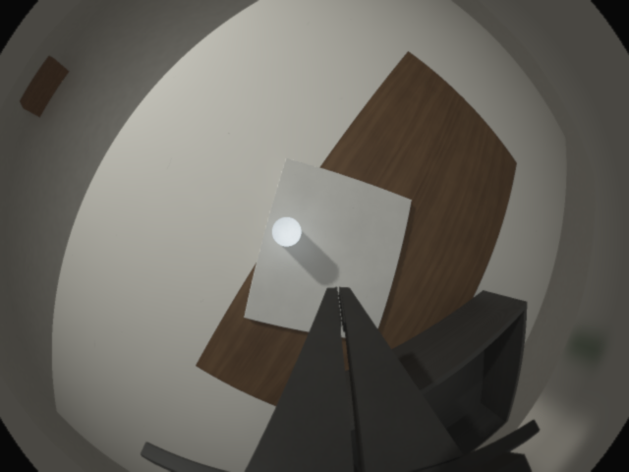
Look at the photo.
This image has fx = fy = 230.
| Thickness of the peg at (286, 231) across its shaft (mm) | 22 mm |
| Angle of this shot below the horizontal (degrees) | 81 deg |
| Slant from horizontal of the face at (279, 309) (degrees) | 0 deg |
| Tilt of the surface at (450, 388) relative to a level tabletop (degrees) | 0 deg |
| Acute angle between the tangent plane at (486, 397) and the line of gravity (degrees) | 0 deg |
